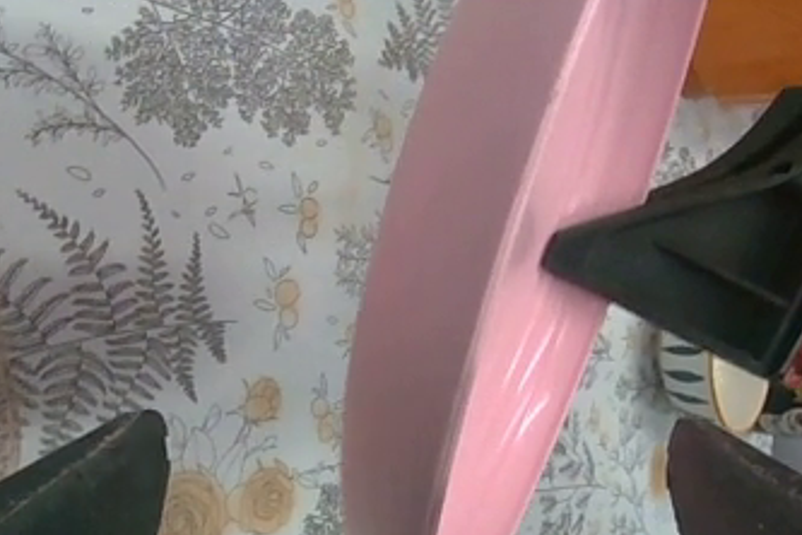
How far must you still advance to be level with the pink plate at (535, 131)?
0.7 inches

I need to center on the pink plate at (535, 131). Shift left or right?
right

